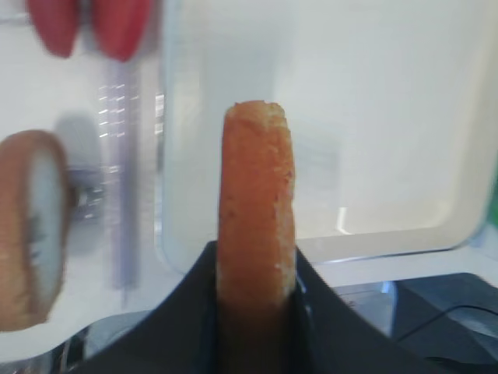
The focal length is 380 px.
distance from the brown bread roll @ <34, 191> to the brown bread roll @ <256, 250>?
approx 130 millimeters
